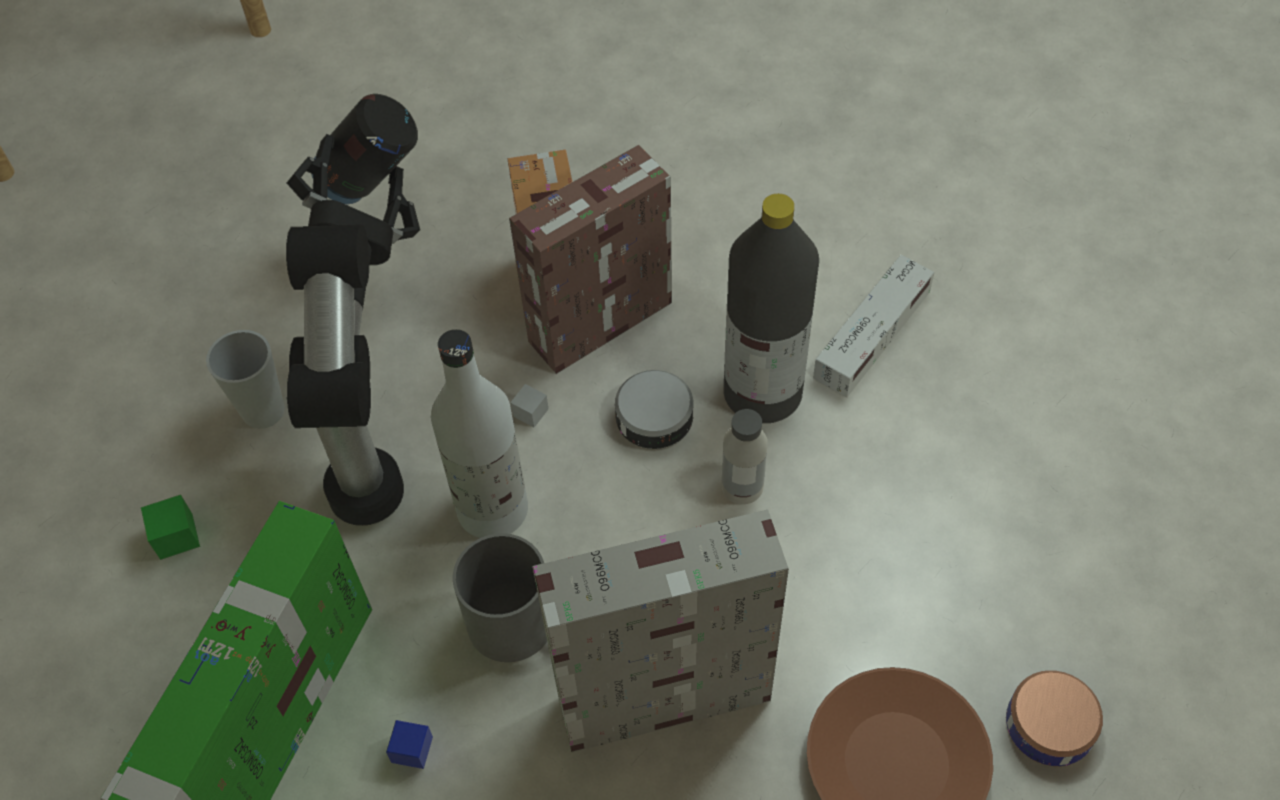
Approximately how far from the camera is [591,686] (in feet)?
4.125

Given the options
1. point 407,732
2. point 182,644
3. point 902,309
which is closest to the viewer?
point 407,732

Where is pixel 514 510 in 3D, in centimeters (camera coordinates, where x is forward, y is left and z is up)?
(148.1, 12.9, -11.3)

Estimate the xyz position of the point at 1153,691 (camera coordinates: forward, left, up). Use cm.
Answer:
(139.8, -49.7, -28.2)

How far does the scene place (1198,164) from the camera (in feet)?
5.781

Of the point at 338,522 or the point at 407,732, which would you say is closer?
the point at 407,732

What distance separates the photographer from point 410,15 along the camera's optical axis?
6.368 ft

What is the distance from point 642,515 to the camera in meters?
1.518

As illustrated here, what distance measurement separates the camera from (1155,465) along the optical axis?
1.535 m

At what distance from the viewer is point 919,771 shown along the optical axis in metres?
1.357

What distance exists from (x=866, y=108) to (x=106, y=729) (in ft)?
3.742

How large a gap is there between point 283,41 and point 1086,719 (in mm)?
1311

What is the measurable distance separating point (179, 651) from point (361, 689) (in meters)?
0.192

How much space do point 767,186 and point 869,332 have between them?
270mm

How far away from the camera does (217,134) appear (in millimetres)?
1831

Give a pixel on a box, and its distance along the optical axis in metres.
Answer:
[595,257], 1.503 metres

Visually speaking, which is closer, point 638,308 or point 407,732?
point 407,732

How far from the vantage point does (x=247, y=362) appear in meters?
1.566
